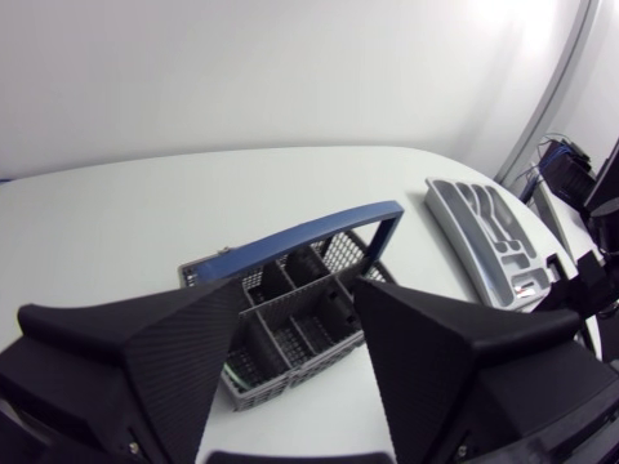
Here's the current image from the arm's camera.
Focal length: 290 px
<question>Is the spot at pixel [392, 451] at a shallower depth than the spot at pixel [165, 114]? Answer yes or no.</question>
<answer>Yes</answer>
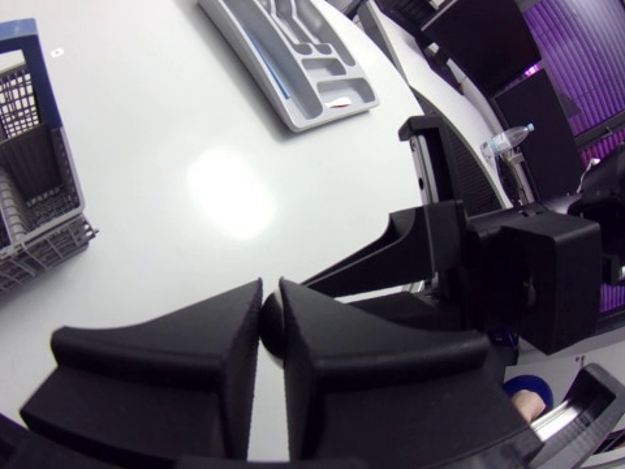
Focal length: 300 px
<question>Is the spot at pixel [263, 94] at a shallower depth than the spot at pixel [501, 112]? Answer yes or no.</question>
<answer>Yes</answer>
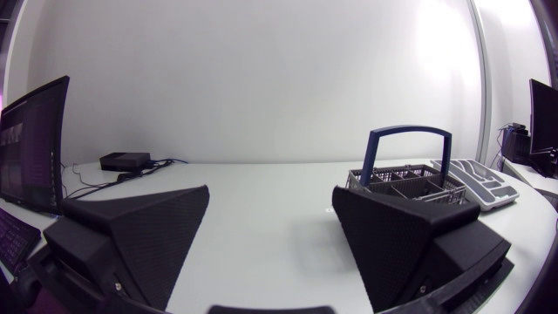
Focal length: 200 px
<question>Is the spot at pixel [228, 103] at a shallower depth than the spot at pixel [425, 194]? Answer yes or no.</question>
<answer>No</answer>
